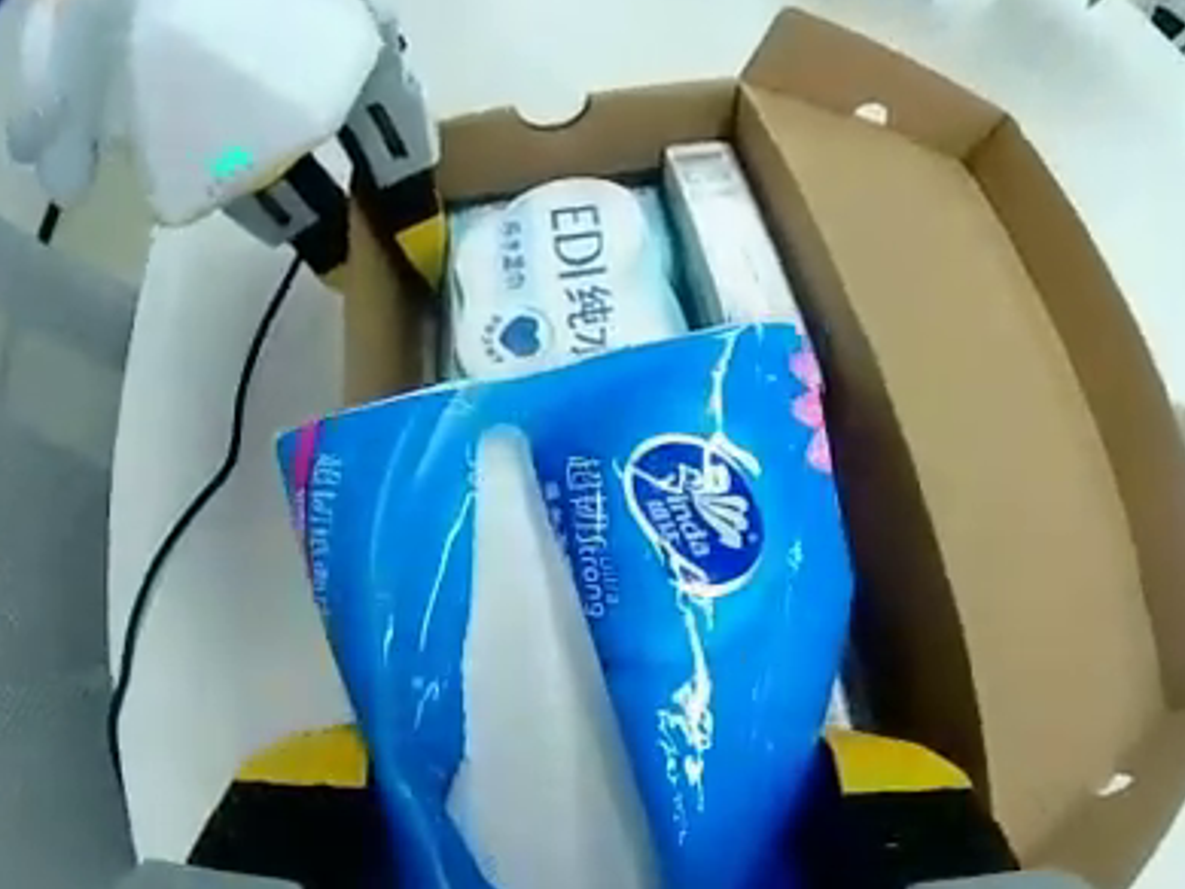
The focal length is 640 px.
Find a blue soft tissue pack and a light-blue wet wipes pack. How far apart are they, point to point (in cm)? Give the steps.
Blue soft tissue pack: at (583, 677), depth ≈ 7.8 cm
Light-blue wet wipes pack: at (568, 275), depth ≈ 21.8 cm
Offset across the image ≈ 8.9 cm
Depth offset = 21.8 − 7.8 = 14.0 cm
Straight-line distance = √(offset across the image² + depth offset²) = √(8.9² + 14.0²) = 16.6 cm
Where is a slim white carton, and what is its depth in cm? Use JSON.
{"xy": [729, 235], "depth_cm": 21.8}
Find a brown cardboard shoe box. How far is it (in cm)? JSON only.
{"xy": [942, 251], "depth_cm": 21.6}
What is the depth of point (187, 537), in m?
0.250
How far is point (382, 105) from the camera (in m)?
0.178
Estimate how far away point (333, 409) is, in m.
0.270
